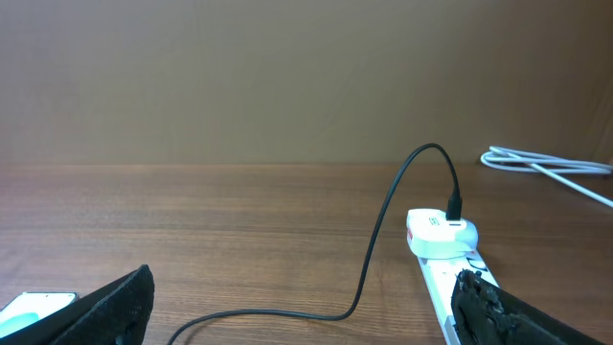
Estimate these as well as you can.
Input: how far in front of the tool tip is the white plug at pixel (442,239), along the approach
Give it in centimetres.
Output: approximately 19.1 cm
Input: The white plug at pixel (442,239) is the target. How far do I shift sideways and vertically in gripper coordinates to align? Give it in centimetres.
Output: right by 14.1 cm, down by 12.4 cm
